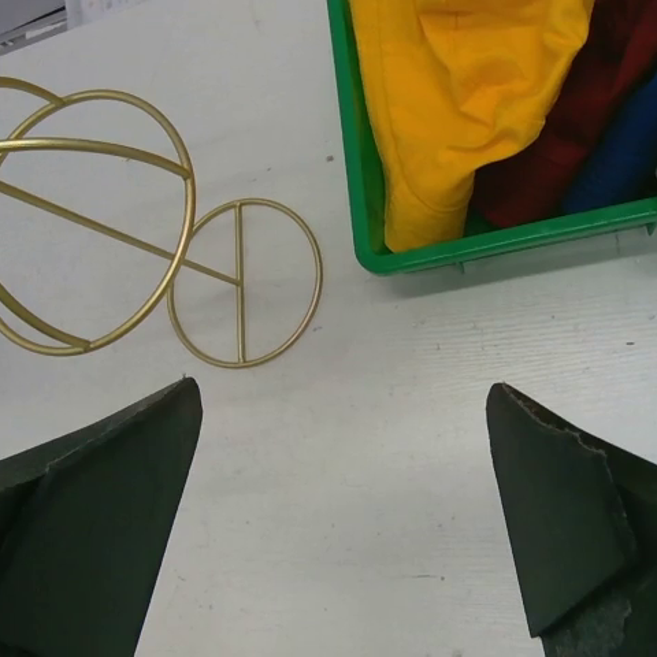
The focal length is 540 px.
* **sideways offset of the green bin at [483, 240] from fingertips (centimeters; positive means right):** 7.9
* **gripper approach offset of the fabric at [463, 75] (centimeters):** 25.6
* **end effector lateral offset to the blue hat at [648, 123] (centimeters; positive means right):** 15.8
* **estimated depth of the blue hat at [648, 123] (centimeters):** 28.6
* **the green bin forward separation from the fingertips along the gripper's axis (centimeters):** 17.3
